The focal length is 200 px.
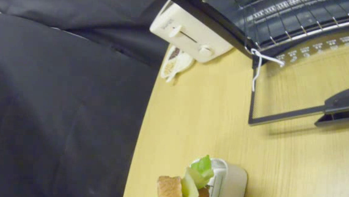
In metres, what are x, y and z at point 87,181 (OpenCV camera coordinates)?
(-0.384, 0.385, 0.735)

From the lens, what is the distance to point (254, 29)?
290mm

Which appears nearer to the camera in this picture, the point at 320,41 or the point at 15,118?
the point at 320,41

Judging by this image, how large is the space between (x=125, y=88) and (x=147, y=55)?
205mm

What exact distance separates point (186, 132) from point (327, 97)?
0.255 meters

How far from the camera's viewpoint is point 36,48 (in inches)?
28.53

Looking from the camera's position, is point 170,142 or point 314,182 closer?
point 314,182

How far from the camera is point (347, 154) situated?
5.29 inches

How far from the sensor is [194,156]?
0.314m

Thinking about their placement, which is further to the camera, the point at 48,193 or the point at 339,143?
the point at 48,193

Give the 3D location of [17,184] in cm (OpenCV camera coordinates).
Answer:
(-68.6, 35.3, 58.4)

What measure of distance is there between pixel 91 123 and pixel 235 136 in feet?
2.236

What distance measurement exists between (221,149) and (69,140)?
69.1cm

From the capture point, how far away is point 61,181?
2.245 ft

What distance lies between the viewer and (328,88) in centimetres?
18.7

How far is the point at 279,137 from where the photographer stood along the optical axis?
21.1 cm

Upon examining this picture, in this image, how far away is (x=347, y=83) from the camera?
16.8 cm

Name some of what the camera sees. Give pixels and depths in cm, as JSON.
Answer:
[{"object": "white pop-up toaster", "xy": [188, 33], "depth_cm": 35.2}, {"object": "wooden table", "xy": [339, 183], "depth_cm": 12.5}]
